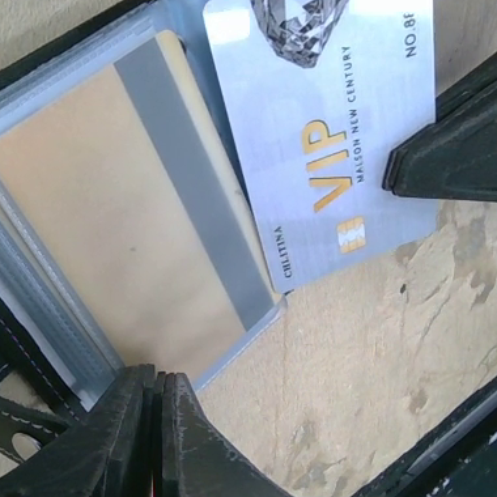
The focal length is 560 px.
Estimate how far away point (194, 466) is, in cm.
8.3
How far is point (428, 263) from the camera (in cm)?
24.0
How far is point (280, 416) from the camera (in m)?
0.213
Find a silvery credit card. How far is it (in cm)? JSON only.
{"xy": [321, 35], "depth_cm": 13.2}
